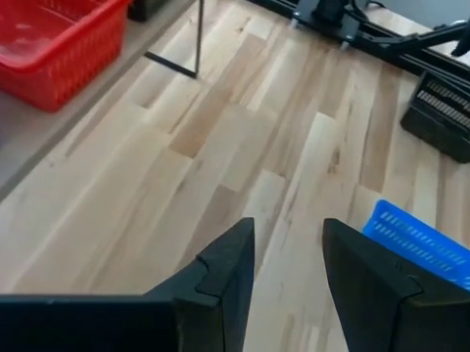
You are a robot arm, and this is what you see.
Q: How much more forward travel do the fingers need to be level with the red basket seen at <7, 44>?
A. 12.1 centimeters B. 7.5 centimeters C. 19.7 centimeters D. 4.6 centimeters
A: C
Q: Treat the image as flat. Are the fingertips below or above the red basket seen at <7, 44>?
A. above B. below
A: B
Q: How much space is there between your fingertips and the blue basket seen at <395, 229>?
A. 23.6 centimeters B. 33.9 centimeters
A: B
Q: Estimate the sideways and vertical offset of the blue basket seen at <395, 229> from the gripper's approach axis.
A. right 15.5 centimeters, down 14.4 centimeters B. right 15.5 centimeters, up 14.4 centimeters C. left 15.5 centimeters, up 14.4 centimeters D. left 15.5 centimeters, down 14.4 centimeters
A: A
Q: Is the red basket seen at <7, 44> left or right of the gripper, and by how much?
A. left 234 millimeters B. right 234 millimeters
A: A
